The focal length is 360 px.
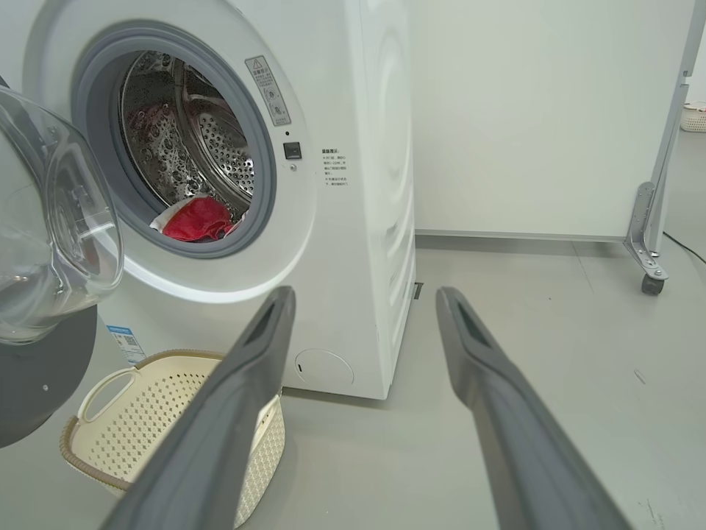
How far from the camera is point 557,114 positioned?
2.946 feet

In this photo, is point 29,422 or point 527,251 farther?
point 527,251

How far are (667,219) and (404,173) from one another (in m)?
1.082

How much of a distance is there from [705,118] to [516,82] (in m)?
2.134

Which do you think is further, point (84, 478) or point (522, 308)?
point (522, 308)

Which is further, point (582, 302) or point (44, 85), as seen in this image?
point (582, 302)

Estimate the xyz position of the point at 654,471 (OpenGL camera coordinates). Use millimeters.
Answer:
(457, -311, -514)

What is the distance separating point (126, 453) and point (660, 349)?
1031mm

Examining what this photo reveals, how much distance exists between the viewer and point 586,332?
803 millimetres

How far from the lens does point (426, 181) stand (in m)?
1.049

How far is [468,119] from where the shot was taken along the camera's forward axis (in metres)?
0.948

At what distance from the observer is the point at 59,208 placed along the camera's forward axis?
1.282ft

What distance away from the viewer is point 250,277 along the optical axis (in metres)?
0.593

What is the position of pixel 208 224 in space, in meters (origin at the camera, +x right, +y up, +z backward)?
(-0.258, 0.072, -0.658)

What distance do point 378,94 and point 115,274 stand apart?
0.399 meters

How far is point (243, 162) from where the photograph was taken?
2.536 ft

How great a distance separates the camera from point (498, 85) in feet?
2.944
